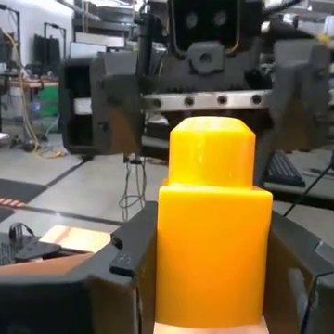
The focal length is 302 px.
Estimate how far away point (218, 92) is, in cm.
18.6
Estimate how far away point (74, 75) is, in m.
0.19
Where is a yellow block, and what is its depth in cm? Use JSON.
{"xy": [212, 222], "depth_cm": 7.8}
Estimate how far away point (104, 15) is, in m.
4.61
